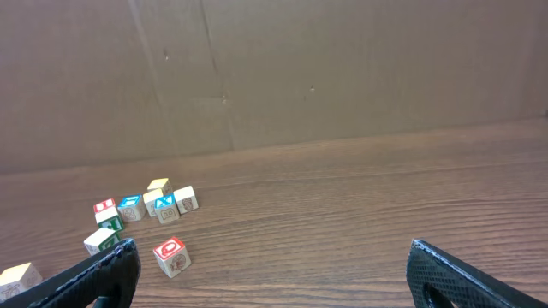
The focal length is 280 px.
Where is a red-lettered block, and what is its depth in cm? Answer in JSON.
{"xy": [169, 252], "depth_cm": 33.3}
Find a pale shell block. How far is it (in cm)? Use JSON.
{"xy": [185, 197], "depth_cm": 44.5}
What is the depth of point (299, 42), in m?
0.547
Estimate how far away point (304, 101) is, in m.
0.597
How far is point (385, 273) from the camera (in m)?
0.295
